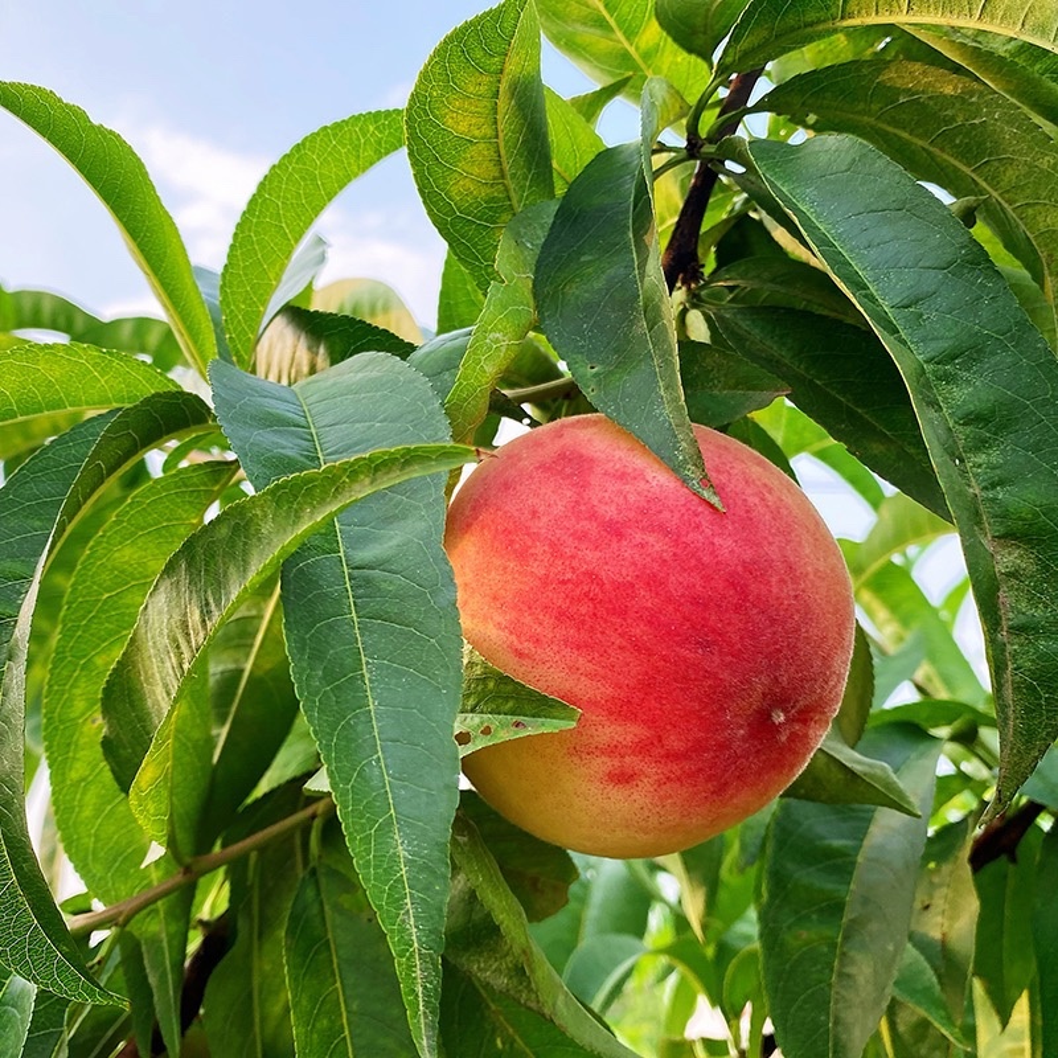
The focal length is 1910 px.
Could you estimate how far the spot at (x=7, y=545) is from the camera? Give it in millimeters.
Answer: About 331 millimeters
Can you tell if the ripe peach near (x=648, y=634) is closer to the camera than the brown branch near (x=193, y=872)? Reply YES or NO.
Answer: YES
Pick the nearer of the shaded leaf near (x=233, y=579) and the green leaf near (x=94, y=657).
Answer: The shaded leaf
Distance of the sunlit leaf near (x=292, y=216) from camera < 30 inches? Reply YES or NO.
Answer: YES
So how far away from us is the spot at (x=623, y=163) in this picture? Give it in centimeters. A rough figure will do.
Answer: About 35 centimeters
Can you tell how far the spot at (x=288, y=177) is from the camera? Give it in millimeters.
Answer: About 422 millimeters
